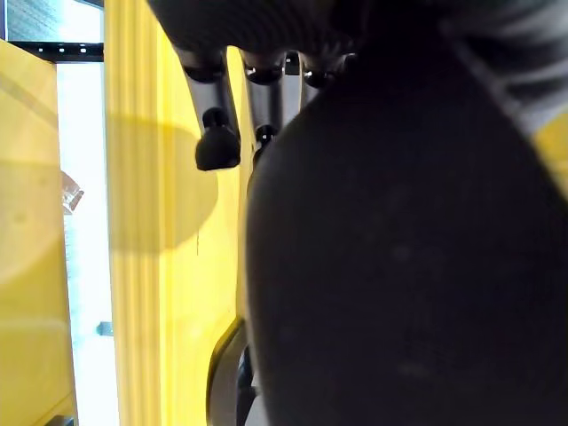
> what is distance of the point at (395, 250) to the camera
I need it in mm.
46 millimeters
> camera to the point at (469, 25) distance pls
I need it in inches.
1.6 inches
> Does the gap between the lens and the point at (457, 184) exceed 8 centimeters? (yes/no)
no
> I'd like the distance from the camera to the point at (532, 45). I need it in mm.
40 millimeters
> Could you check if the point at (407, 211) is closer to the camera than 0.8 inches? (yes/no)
no
